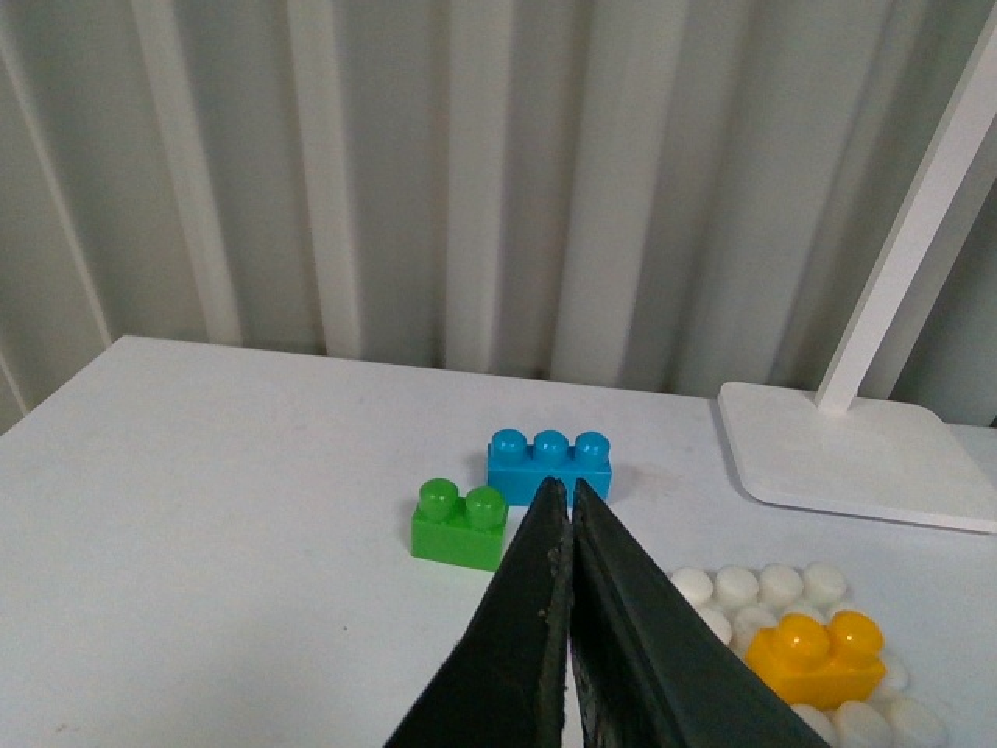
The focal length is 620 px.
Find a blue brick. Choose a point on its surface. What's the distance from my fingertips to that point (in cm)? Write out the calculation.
Where the fingertips would meet: at (559, 496), depth ≈ 10.2 cm
Blue brick: at (517, 463), depth ≈ 47.1 cm
Ahead = object depth - fingertip depth = 47.1 - 10.2 = 36.9 cm
Right of the fingertips ≈ 0.6 cm
Down from the fingertips ≈ 4.2 cm
Distance = √(ahead² + right² + down²) = √(36.9² + 0.6² + 4.2²) = 37.1 cm
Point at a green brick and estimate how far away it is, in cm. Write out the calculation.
Position in the image: (455, 536)
Edges: (413, 515), (503, 531)
Span in the image = √((503 - 413)² + (531 - 515)²) = 91 px
Real span ≈ 6.3 cm
Distance from the camera = focal length · real span / span in the image = 620 · 6.3 / 91 = 42.9 cm
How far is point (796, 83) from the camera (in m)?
0.524
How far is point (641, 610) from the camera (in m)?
0.069
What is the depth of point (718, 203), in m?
0.604
